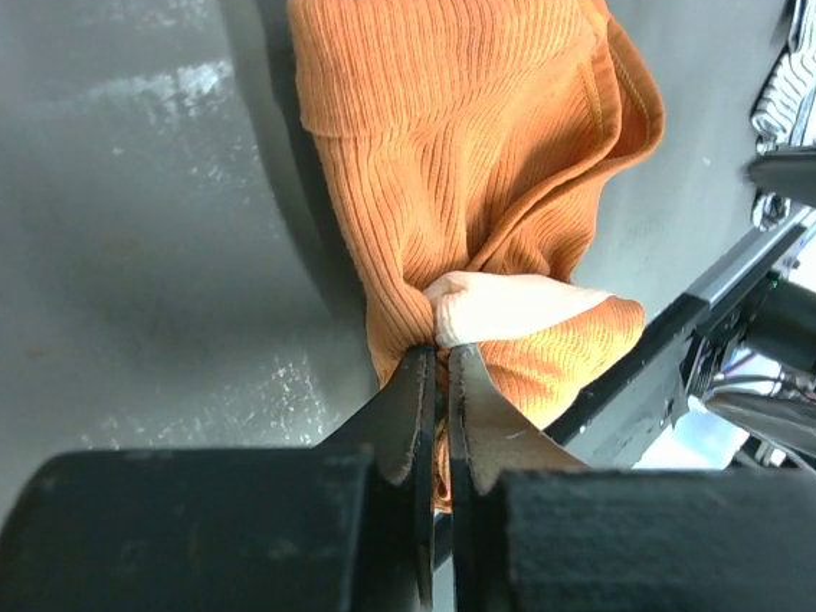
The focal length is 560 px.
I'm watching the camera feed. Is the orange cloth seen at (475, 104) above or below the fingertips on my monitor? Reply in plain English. In the image, the orange cloth seen at (475, 104) is above the fingertips.
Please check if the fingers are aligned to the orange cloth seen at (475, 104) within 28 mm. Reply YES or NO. NO
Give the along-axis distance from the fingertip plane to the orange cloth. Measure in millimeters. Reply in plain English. 11 mm more.
